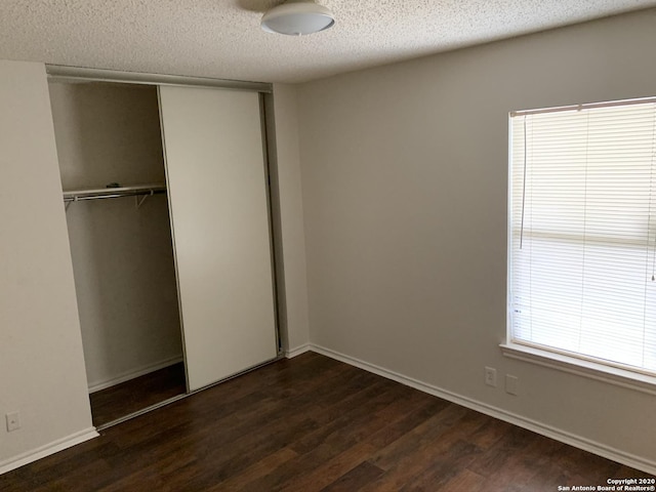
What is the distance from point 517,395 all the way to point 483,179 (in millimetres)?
1349

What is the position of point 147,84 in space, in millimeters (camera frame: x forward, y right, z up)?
(3475, -1212, 1081)

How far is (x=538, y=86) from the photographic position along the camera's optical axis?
2855 millimetres

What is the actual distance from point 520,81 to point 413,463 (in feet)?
7.34

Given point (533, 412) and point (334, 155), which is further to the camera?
point (334, 155)

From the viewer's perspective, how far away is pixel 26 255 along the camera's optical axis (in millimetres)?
3004

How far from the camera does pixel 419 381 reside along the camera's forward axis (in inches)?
150

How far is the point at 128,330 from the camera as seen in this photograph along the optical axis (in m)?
4.21

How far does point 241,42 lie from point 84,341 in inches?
102

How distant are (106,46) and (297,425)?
8.21ft

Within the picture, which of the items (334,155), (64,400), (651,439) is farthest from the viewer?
(334,155)

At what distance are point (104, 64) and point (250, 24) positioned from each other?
1.26 m

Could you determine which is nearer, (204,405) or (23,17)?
(23,17)

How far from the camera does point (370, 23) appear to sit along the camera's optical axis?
244 cm

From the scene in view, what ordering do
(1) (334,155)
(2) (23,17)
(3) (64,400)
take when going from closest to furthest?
(2) (23,17)
(3) (64,400)
(1) (334,155)

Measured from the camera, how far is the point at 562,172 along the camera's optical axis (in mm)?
2887

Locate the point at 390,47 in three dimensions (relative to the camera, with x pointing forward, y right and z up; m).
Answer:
(3.00, 0.36, 1.15)

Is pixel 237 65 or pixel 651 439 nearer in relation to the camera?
pixel 651 439

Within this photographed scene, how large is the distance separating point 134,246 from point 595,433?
137 inches

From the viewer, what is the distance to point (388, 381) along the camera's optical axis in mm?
3947

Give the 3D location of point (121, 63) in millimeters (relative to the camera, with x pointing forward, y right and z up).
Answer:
(3107, -1237, 1096)

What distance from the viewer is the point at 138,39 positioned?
8.36 feet

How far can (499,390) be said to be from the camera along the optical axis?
331 cm
